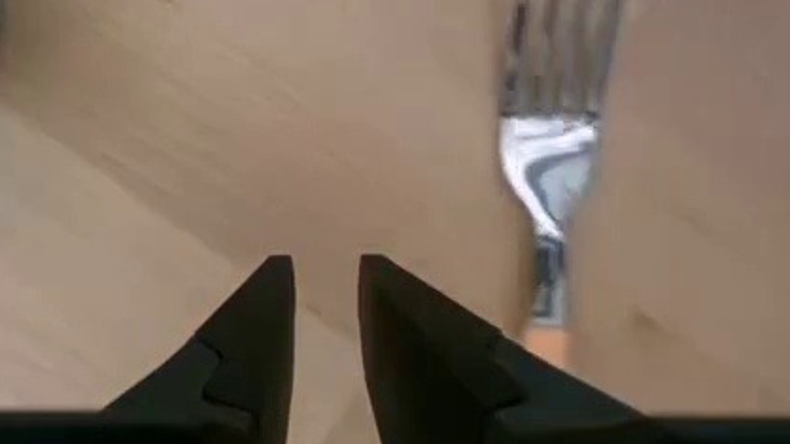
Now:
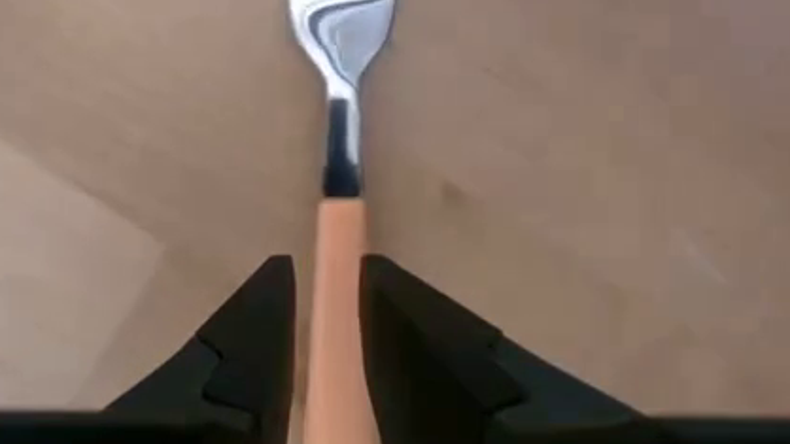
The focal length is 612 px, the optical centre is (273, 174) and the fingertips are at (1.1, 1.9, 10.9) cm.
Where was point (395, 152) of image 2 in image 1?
[598, 289]
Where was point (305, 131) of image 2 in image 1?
[516, 269]
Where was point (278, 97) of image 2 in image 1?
[491, 236]
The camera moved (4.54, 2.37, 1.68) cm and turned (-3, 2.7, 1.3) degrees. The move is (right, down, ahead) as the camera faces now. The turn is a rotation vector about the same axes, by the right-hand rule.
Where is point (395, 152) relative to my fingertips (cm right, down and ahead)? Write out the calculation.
Same point in image 1: (598, 289)
Lens distortion: small
Without the rotation = (598, 289) rotated by (3, -2.7, -1.3) degrees = (562, 247)
Disparity in x = 562 - 395 = 167 px
Pixels from centre = 562 - 273 = 289 px
Depth = (focal length * move right - pixels from centre * move ahead) / disparity = (612 * 4.54 - 289 * 1.68) / 167 = (2778.48 - 485.52) / 167 = 2292.96 / 167 = 13.7 cm
Right of the camera = (x - centre x) * depth / focal length = (395 - 273) * 13.7 / 612 = 2.7 cm
Down from the camera = (y - centre y) * depth / focal length = (152 - 174) * 13.7 / 612 = -0.5 cm
From the fingertips = (right, down, depth) - fingertips = (2.7, -0.5, 13.7) - (1.1, 1.9, 10.9) = (1.6, -2.4, 2.8) cm
Would the fingertips close on that exact spot? no
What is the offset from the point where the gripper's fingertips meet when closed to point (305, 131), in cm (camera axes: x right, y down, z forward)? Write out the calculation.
Same point in image 1: (516, 269)
Lens distortion: small
Without the rotation = (516, 269) rotated by (3, -2.7, -1.3) degrees = (483, 230)
Disparity in x = 483 - 305 = 178 px
Pixels from centre = 483 - 273 = 210 px
Depth = (focal length * move right - pixels from centre * move ahead) / disparity = (612 * 4.54 - 210 * 1.68) / 178 = (2778.48 - 352.8) / 178 = 2425.68 / 178 = 13.6 cm
Right of the camera = (x - centre x) * depth / focal length = (305 - 273) * 13.6 / 612 = 0.7 cm
Down from the camera = (y - centre y) * depth / focal length = (131 - 174) * 13.6 / 612 = -1.0 cm
From the fingertips = (right, down, depth) - fingertips = (0.7, -1.0, 13.6) - (1.1, 1.9, 10.9) = (-0.4, -2.9, 2.7) cm
Would the fingertips close on that exact spot? no
